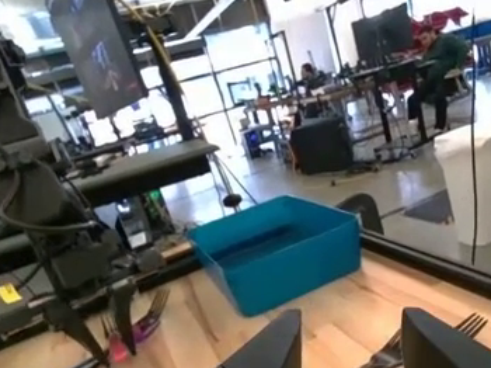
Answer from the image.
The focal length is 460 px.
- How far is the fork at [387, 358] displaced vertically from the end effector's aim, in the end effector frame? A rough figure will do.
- 18 cm down
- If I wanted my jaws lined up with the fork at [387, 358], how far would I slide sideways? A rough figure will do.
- 5 cm to the right
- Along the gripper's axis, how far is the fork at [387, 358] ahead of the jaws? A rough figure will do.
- around 25 cm
